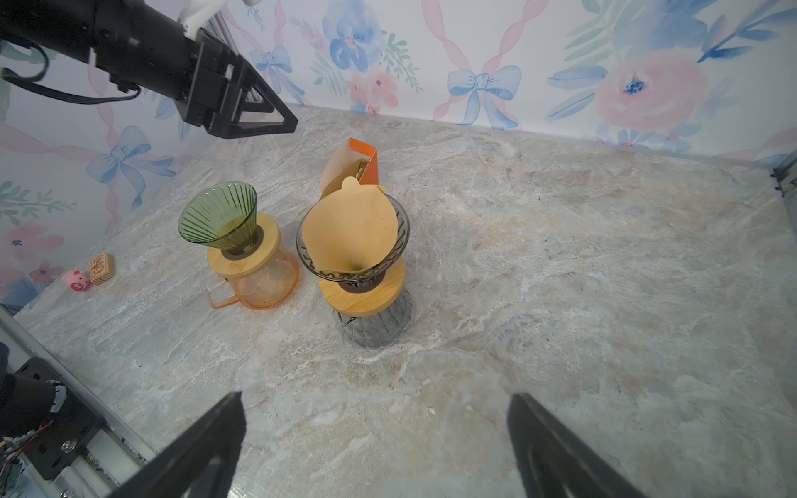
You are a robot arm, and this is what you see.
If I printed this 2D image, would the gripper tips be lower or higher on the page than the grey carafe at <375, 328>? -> lower
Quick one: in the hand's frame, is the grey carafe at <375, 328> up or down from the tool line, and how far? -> 14.7 cm down
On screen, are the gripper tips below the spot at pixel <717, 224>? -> yes
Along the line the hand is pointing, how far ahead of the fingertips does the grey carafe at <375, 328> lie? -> roughly 20.2 cm
